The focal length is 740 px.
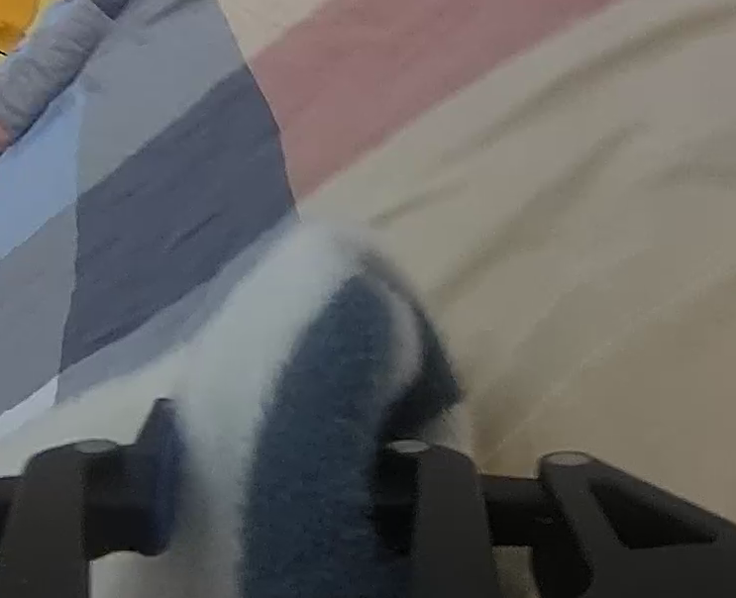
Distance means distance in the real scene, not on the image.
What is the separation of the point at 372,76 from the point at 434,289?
0.560 feet

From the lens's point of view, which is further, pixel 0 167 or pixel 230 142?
pixel 0 167

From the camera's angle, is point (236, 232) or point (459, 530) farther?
point (236, 232)

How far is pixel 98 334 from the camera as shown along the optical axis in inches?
15.36

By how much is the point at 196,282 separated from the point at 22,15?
68.5 centimetres

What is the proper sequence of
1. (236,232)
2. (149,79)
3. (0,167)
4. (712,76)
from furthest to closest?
(0,167) → (149,79) → (236,232) → (712,76)

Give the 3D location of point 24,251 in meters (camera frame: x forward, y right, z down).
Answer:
(0.525, -0.266, -0.034)

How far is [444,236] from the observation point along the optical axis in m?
0.28

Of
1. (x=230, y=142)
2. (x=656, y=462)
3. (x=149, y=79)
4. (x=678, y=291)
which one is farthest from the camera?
(x=149, y=79)

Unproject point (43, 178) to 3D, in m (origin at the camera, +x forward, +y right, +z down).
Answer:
(0.588, -0.282, -0.104)

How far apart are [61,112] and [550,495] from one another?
0.69m

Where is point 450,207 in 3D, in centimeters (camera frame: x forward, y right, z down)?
(29.0, 3.3, -3.6)

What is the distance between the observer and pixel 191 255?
38.4cm

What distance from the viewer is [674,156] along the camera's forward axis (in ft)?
0.79

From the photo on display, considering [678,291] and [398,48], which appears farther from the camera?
[398,48]

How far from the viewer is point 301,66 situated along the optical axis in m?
0.44

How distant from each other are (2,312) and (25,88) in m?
0.32

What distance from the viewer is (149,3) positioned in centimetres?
64.8

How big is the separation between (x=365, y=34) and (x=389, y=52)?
38mm

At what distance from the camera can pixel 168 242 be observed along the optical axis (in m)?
0.41

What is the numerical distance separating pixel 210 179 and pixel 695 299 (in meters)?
0.30

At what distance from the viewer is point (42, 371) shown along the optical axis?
402mm

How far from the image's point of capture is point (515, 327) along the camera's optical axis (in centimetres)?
23.9
